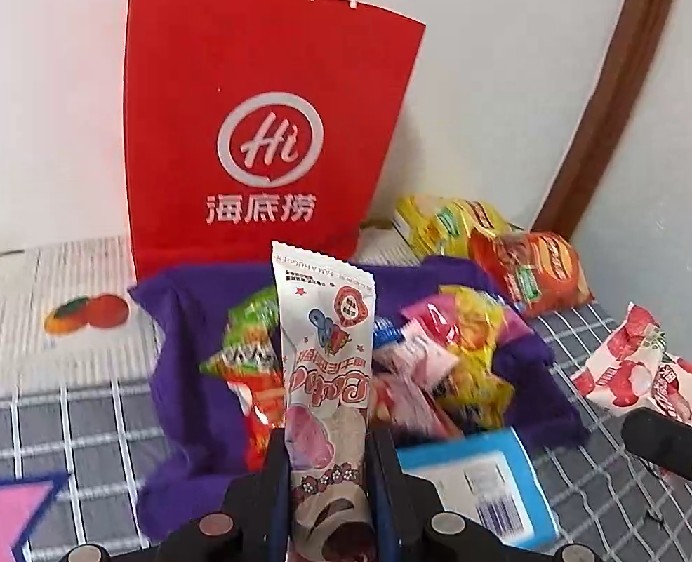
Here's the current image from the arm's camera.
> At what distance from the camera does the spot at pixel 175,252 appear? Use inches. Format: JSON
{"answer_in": 14.2}
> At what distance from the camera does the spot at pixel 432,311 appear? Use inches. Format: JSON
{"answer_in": 15.6}
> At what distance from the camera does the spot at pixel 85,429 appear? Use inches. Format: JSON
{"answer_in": 10.0}
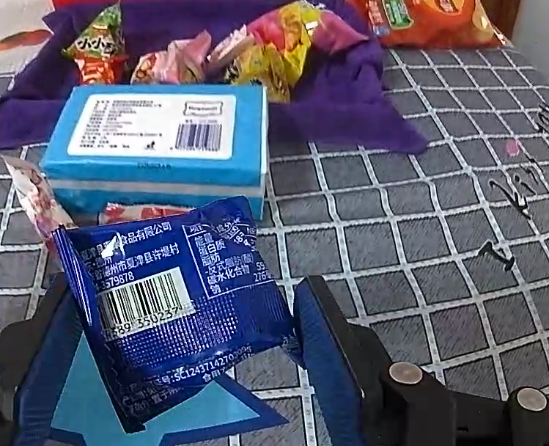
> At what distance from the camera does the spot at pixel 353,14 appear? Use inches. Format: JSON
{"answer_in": 17.8}
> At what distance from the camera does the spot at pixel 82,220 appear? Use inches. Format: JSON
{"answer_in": 12.5}
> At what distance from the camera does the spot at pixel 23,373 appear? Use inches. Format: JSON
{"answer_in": 2.7}
